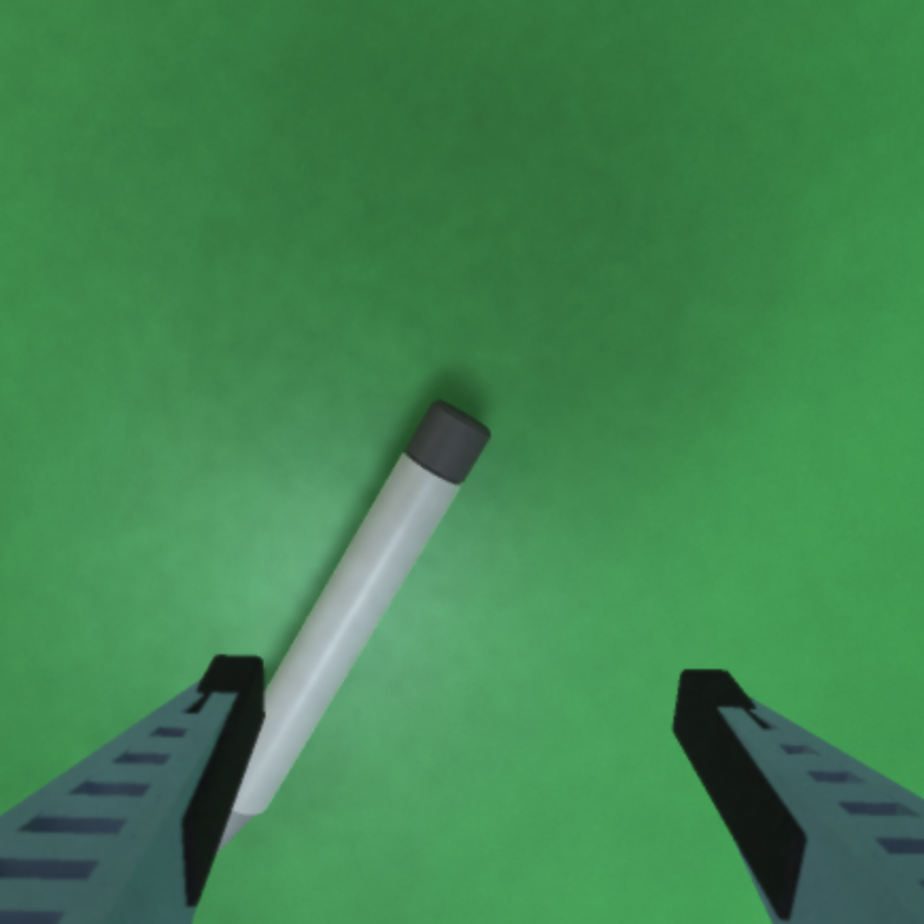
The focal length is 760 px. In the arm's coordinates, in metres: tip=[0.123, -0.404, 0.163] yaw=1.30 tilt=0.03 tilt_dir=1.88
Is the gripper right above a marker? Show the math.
Marker: pixel (357, 597)
Going straight down, the gripper lands at: (445, 554)
Gap right in the picture ≈ -0.019 m
Gap up in the picture ≈ -0.005 m
Picture right, in the arm's axes = (cos(yaw), sin(yaw)) = (cos(1.30), sin(1.30)) = (0.267, 0.964)
Picture up, in the arm's axes = (-sin(yaw), cos(yaw)) = (-0.964, 0.267)
Move = gap right * picture right + gap up * picture up = -0.019 * (0.267, 0.964) + (-0.005) * (-0.964, 0.267) = (0.000, -0.020) m
Goal = tip + move = (0.123, -0.404) + (0.000, -0.020) = (0.123, -0.424) m
Length of the move = sqrt(0.000^2 + (-0.020)^2) = 0.02000 m
Lined up (within 0.02 m)? 0.02000 >= 0.02, so no
